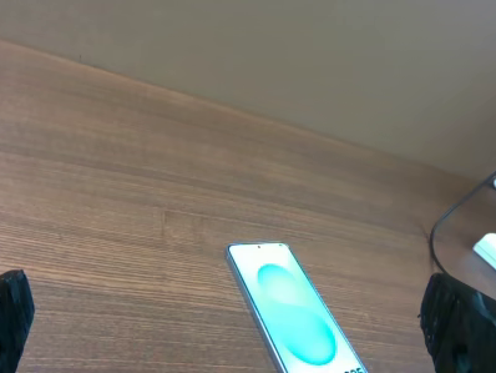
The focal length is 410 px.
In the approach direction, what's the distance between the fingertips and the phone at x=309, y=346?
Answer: 140 millimeters
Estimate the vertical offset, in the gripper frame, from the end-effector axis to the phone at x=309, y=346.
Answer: down: 198 millimeters
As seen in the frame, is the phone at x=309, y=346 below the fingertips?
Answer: yes
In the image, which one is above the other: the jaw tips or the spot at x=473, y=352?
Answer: the jaw tips
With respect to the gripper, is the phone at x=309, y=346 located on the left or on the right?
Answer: right
